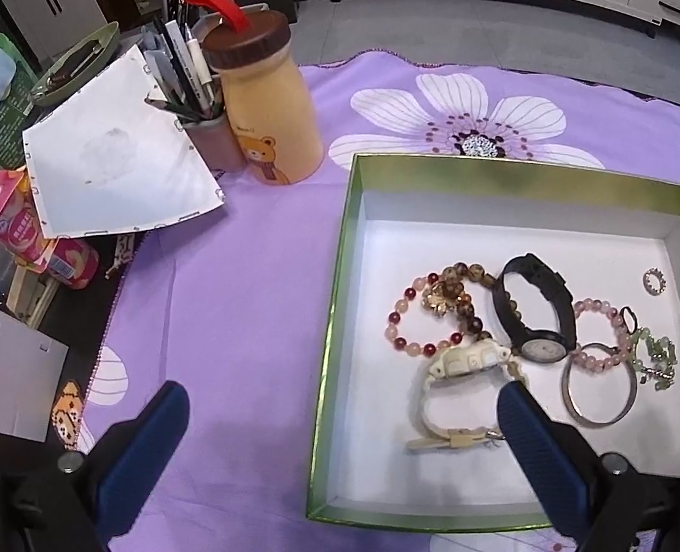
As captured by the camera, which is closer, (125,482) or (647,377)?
(125,482)

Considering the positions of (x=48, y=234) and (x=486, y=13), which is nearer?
(x=48, y=234)

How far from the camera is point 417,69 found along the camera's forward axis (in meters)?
0.372

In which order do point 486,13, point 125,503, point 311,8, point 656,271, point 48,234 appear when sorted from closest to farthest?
point 125,503
point 48,234
point 656,271
point 486,13
point 311,8

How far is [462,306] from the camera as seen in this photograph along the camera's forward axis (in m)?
0.231

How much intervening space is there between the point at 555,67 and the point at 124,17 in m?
2.489

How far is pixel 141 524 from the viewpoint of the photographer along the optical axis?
202 millimetres

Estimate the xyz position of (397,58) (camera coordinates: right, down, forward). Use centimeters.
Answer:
(6.5, -24.6, 37.3)

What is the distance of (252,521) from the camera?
0.200 metres

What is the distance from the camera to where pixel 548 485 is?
0.070 m

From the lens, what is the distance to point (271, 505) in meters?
0.204

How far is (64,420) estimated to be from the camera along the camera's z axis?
9.64 inches

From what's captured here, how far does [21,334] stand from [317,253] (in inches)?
10.13

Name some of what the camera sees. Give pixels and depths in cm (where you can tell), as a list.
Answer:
- white watch (459, 370): 19.2 cm
- green bead bracelet (658, 356)
- yellow bear bottle (268, 113): 25.5 cm
- silver bangle (600, 393)
- pen cup (213, 132): 28.6 cm
- small ring (653, 280)

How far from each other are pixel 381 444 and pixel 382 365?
0.167ft

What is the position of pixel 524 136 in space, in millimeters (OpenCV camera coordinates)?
(175, -133, 312)

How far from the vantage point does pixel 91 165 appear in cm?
26.6

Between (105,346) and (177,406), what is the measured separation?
23.1cm
